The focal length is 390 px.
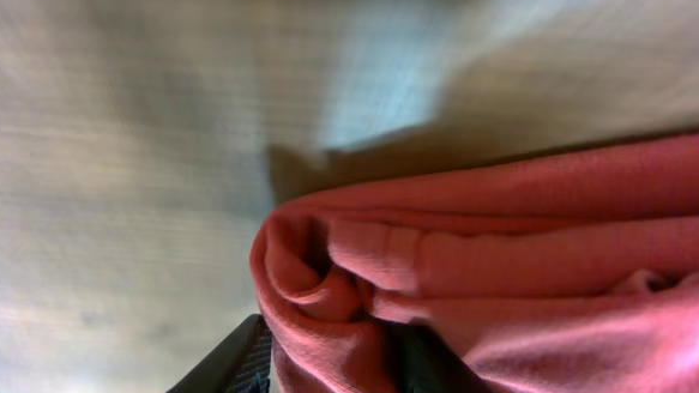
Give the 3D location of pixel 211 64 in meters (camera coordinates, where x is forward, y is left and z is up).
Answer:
(0.069, 0.025, 0.024)

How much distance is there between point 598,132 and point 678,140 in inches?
0.54

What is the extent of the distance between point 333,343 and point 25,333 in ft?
0.707

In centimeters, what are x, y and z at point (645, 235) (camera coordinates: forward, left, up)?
(7.5, -5.7, -0.7)

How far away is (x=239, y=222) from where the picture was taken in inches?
4.13

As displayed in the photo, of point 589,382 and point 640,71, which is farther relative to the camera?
point 589,382

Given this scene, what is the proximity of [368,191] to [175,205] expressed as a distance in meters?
0.054

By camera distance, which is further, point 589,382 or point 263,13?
point 589,382

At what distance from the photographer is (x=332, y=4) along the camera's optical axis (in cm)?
5.9

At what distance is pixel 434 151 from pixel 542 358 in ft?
0.170

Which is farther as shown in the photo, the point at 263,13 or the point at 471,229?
the point at 471,229

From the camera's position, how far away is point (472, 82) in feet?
0.219

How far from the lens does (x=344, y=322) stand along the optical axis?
0.279ft

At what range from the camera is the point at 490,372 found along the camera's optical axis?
0.091 meters

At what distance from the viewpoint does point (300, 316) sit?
8.3cm

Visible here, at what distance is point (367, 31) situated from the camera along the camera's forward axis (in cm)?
6.2

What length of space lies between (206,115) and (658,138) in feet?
0.280

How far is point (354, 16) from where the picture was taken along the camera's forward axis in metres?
0.060

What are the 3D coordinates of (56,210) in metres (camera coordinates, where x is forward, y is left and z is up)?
(0.110, 0.085, -0.004)

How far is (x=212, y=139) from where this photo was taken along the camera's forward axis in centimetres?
8.3

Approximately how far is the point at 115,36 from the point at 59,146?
0.040 m
